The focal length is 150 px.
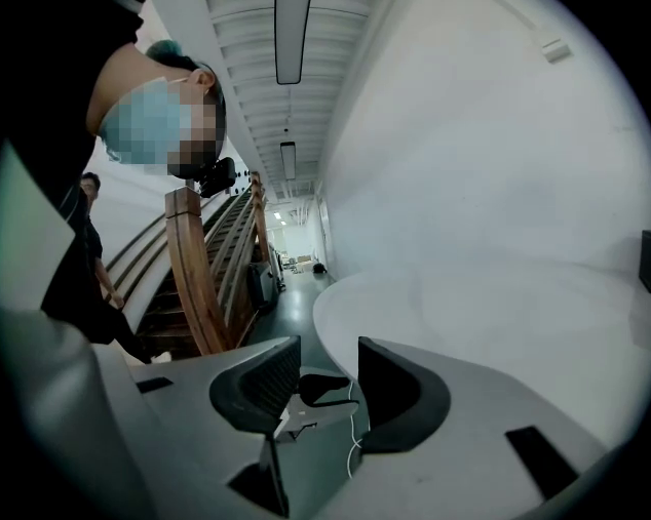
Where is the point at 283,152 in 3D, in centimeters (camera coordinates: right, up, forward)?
(-61.6, 158.9, 198.4)

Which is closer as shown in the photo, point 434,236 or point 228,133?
point 434,236

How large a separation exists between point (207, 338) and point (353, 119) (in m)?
2.086

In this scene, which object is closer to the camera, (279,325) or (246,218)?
(279,325)

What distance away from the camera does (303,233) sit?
14.996 feet

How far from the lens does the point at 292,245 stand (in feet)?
14.674

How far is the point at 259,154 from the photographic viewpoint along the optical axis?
233.6 centimetres

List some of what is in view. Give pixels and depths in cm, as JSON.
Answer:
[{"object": "wooden stair rail", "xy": [197, 276], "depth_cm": 69.9}]

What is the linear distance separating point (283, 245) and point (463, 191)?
14.338 ft

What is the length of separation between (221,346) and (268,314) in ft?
4.572

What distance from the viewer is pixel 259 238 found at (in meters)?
2.722

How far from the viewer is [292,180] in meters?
3.065

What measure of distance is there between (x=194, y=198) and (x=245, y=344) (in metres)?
1.427

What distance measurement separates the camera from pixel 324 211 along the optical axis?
318.5 centimetres

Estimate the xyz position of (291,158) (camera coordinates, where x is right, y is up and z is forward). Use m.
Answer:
(-0.553, 1.626, 2.198)

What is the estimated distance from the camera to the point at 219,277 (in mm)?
1156

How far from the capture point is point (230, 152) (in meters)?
4.353

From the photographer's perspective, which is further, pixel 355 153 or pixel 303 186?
pixel 303 186
